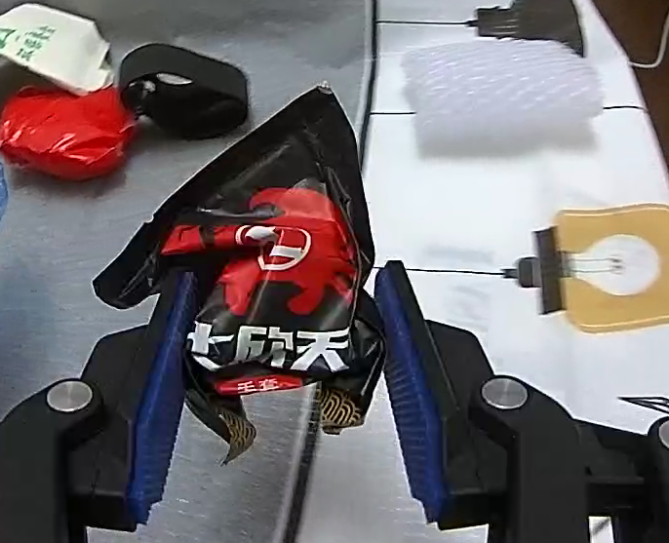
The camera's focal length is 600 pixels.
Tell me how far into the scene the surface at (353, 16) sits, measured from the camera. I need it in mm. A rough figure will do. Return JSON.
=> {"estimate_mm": 313}
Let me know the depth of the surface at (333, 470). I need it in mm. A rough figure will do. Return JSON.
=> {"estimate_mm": 189}
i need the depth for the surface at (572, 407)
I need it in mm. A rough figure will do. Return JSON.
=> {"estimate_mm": 188}
